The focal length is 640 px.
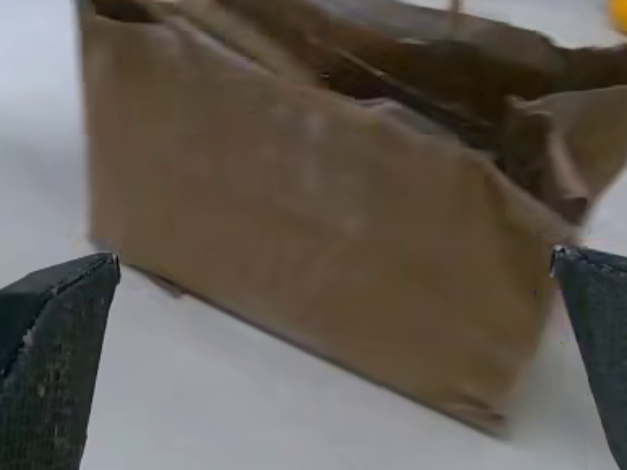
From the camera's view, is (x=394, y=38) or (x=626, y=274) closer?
(x=626, y=274)

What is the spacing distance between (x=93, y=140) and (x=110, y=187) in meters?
0.023

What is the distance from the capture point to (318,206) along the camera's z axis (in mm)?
240

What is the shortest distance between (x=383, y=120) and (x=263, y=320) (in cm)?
11.6

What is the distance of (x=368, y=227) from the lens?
235 millimetres

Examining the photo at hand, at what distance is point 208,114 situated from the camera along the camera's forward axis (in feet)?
0.786

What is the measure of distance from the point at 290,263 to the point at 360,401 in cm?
6.4

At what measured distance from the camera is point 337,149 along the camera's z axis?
0.737ft

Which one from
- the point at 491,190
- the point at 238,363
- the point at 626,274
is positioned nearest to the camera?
the point at 626,274

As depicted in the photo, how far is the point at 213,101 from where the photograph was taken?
236mm

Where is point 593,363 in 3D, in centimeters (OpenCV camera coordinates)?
(4.0, 1.8, 9.5)

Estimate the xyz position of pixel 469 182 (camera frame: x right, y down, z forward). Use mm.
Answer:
(50, -17, 208)

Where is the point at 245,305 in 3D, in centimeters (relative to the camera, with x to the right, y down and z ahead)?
(-3.1, 3.1, 28.7)

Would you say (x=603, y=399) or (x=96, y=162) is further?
(x=96, y=162)

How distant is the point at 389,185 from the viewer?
222 mm

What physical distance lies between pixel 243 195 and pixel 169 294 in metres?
0.081

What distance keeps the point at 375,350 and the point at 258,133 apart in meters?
0.100

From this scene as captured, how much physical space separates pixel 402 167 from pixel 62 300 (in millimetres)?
155

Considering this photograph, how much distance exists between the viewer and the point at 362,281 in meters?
0.248

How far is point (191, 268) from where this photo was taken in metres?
0.290

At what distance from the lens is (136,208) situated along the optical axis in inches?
11.19

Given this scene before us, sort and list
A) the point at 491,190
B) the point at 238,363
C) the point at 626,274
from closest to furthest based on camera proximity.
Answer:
the point at 626,274
the point at 491,190
the point at 238,363

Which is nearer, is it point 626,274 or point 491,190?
point 626,274
